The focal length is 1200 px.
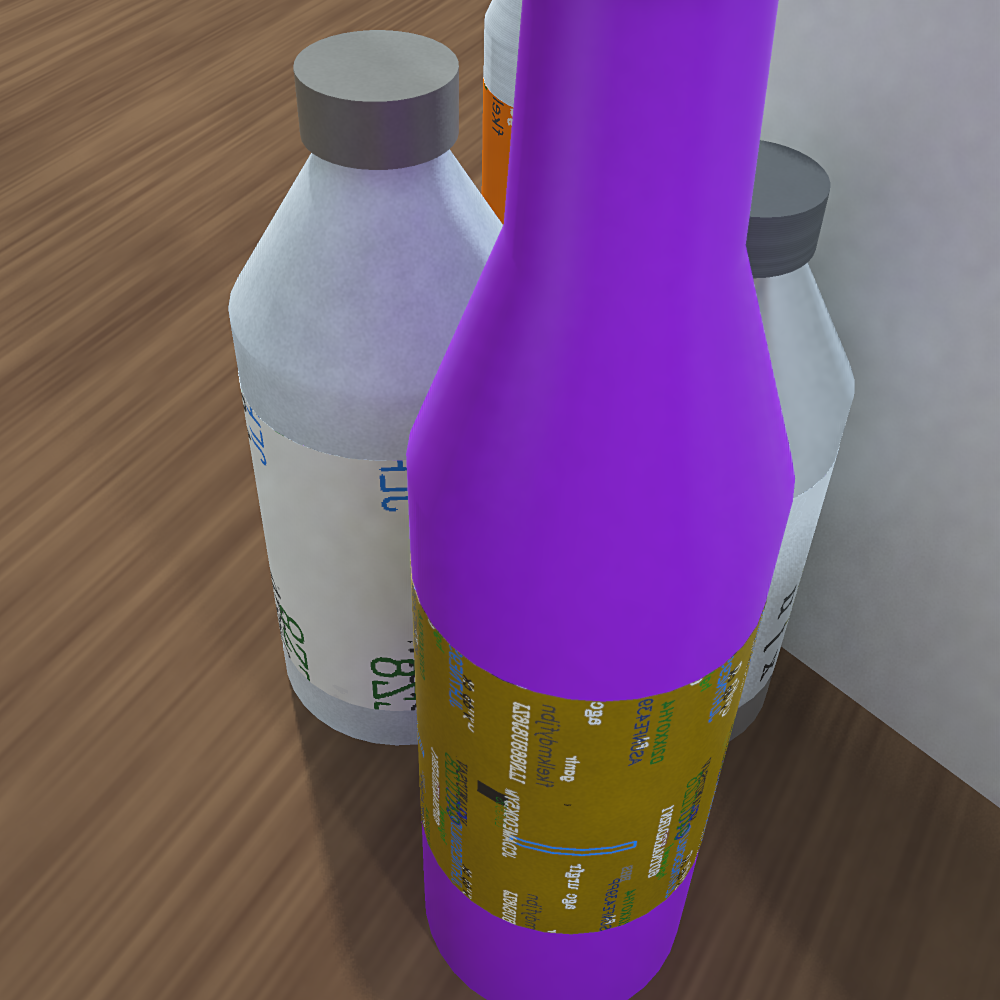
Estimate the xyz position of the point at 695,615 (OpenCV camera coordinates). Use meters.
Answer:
(0.028, 0.016, 0.171)

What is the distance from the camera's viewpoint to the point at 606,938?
0.775 ft

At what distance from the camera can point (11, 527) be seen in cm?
36.3

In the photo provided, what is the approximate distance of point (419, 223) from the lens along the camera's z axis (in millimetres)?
224

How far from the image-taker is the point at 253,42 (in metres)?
0.61

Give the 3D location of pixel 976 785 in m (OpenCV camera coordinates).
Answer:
(0.121, 0.072, 0.303)

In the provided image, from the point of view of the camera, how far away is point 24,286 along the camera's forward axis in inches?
17.89

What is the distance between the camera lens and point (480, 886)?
230 mm

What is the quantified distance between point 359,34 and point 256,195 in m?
0.29

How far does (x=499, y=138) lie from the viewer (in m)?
0.36

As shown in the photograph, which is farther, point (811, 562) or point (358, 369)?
point (811, 562)

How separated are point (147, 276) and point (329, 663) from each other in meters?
0.23

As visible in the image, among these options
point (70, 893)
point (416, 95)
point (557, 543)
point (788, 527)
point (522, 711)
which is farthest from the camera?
point (70, 893)

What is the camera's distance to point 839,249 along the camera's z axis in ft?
0.85

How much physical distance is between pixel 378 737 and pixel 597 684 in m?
0.14

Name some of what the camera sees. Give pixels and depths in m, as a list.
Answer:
- bottle (355,360): 0.228 m

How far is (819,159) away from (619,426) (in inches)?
4.97

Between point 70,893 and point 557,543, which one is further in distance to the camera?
point 70,893
